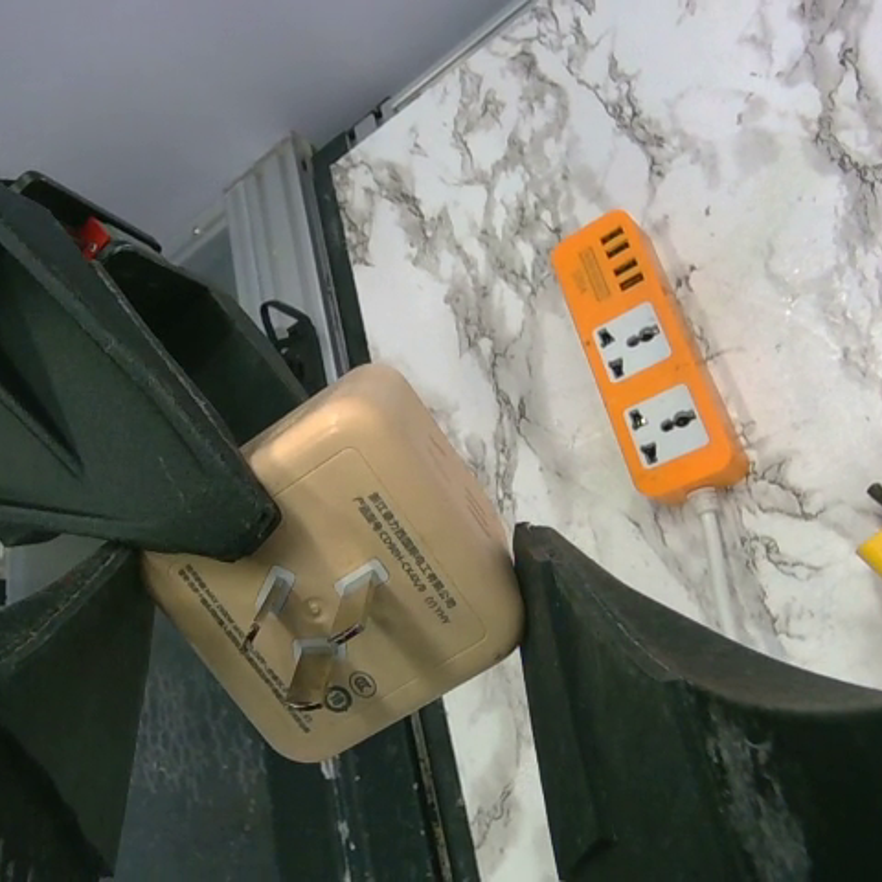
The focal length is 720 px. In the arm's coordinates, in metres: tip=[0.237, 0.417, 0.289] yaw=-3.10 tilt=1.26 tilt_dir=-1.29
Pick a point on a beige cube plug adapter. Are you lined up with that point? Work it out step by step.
Beige cube plug adapter: pixel (377, 601)
Going straight down, the gripper lands at: (352, 540)
Error right in the image ≈ 0.015 m
Error up in the image ≈ -0.015 m
Image right, in the arm's axes = (cos(yaw), sin(yaw)) = (cos(-3.10), sin(-3.10)) = (-0.999, -0.042)
Image up, in the arm's axes = (-sin(yaw), cos(yaw)) = (0.042, -0.999)
Move = error right × image right + error up × image up = 0.015 × (-0.999, -0.042) + (-0.015) × (0.042, -0.999) = (-0.016, 0.014) m
Target = tip + move = (0.237, 0.417) + (-0.016, 0.014) = (0.221, 0.431) m
Length of the move = √((-0.016)² + 0.014²) = 0.021 m
Lined up (within 0.02 m)? 0.021 ≥ 0.02, so no
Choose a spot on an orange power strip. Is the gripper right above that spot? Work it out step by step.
Orange power strip: pixel (666, 412)
Going straight down, the gripper lands at: (352, 540)
Error right in the image ≈ 0.004 m
Error up in the image ≈ 0.097 m
Image right, in the arm's axes = (cos(yaw), sin(yaw)) = (cos(-3.10), sin(-3.10)) = (-0.999, -0.042)
Image up, in the arm's axes = (-sin(yaw), cos(yaw)) = (0.042, -0.999)
Move = error right × image right + error up × image up = 0.004 × (-0.999, -0.042) + 0.097 × (0.042, -0.999) = (0.000, -0.097) m
Target = tip + move = (0.237, 0.417) + (0.000, -0.097) = (0.237, 0.320) m
Length of the move = √(0.000² + (-0.097)²) = 0.097 m
Lined up (within 0.02 m)? 0.097 ≥ 0.02, so no
